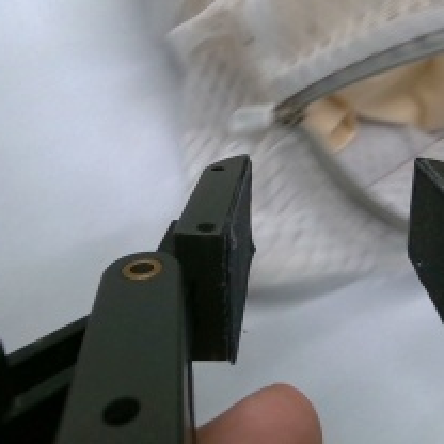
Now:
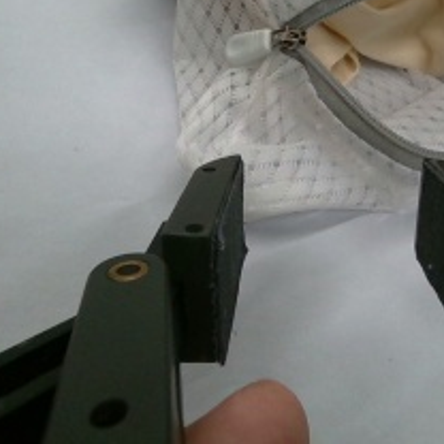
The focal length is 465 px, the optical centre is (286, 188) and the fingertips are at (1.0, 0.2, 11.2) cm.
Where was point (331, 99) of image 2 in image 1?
[329, 168]
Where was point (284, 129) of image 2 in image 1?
[284, 199]
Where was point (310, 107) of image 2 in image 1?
[309, 179]
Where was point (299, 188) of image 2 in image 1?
[298, 258]
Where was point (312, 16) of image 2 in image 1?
[309, 95]
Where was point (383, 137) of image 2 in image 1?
[376, 204]
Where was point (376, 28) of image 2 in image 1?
[372, 90]
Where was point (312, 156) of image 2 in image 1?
[311, 226]
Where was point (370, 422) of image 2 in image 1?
out of view
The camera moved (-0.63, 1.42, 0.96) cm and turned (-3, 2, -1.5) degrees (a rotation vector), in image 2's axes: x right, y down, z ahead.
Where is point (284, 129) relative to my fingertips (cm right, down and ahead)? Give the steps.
Same point in image 1: (284, 199)
Lens distortion: small
With the camera's turn undone = (284, 199) rotated by (3, -2, 1.5) degrees = (268, 174)
Parallax in y = 174 − 129 = 45 px
Pixels from centre = 174 − 188 = -14 px
Depth = (focal length × move down − pixels from centre × move ahead) / parallax = (465 × 1.42 − (-14) × 0.96) / 45 = (660.3 − (-13.44)) / 45 = 673.74 / 45 = 15.0 cm
Right of the camera = (x − centre x) × depth / focal length = (284 − 286) × 15.0 / 465 = -0.1 cm
Down from the camera = (y − centre y) × depth / focal length = (129 − 188) × 15.0 / 465 = -1.9 cm
From the fingertips = (right, down, depth) − fingertips = (-0.1, -1.9, 15.0) − (1.0, 0.2, 11.2) = (-1.1, -2.1, 3.8) cm
Between the fingers? no
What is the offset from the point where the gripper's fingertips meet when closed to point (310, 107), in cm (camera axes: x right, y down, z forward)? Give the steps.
Same point in image 1: (309, 179)
Lens distortion: small
With the camera's turn undone = (309, 179) rotated by (3, -2, 1.5) degrees = (293, 155)
Parallax in y = 155 − 107 = 48 px
Pixels from centre = 155 − 188 = -33 px
Depth = (focal length × move down − pixels from centre × move ahead) / parallax = (465 × 1.42 − (-33) × 0.96) / 48 = (660.3 − (-31.68)) / 48 = 691.98 / 48 = 14.4 cm
Right of the camera = (x − centre x) × depth / focal length = (310 − 286) × 14.4 / 465 = 0.7 cm
Down from the camera = (y − centre y) × depth / focal length = (107 − 188) × 14.4 / 465 = -2.5 cm
From the fingertips = (right, down, depth) − fingertips = (0.7, -2.5, 14.4) − (1.0, 0.2, 11.2) = (-0.3, -2.7, 3.2) cm
Between the fingers? no
